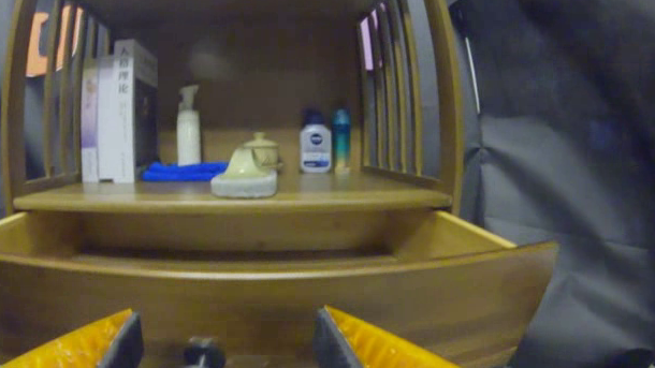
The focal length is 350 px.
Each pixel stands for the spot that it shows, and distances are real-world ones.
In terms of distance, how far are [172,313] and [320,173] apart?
56.7cm

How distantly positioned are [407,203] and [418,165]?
133 mm

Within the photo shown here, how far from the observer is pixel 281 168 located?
718mm

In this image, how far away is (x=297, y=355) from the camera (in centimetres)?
16.1

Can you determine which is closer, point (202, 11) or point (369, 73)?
point (202, 11)

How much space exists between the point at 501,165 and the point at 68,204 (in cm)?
109.1

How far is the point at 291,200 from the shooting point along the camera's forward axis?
375mm

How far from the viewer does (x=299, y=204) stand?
1.210 feet

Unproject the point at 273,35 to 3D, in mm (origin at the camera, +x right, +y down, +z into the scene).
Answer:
(-99, -364, 687)

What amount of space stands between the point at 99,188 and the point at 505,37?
116.2 cm

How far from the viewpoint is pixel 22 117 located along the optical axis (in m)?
0.32

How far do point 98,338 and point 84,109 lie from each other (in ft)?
1.75

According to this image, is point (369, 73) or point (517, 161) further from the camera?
point (517, 161)

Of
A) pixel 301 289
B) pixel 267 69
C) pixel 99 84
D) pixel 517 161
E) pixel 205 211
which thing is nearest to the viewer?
pixel 301 289

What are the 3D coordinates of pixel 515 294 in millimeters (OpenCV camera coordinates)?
(125, 76, 191)

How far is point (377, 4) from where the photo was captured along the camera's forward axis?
1.898 ft

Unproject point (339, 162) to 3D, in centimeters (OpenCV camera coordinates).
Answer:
(2.7, -5.1, 73.4)

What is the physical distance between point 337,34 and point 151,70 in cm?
40.5

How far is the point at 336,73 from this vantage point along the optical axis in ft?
2.37

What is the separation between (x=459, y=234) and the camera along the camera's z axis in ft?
1.16

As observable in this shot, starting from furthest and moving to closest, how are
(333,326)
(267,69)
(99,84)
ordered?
(267,69) > (99,84) > (333,326)

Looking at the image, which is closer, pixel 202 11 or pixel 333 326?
pixel 333 326

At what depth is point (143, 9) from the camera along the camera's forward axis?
52.8cm
